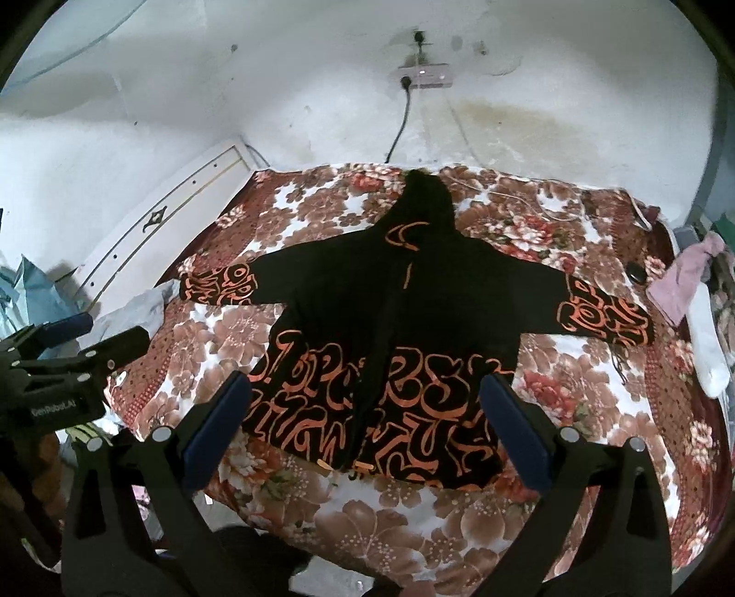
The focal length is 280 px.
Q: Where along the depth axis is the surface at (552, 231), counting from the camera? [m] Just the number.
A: 0.767
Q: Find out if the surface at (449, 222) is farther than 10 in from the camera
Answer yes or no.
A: Yes
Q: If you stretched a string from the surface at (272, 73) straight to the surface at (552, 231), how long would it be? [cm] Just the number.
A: 128.1
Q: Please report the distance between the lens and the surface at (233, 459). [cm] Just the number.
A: 47.9
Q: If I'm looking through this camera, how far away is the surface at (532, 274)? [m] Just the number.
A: 0.689
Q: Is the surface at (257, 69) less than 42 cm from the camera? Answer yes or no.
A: No
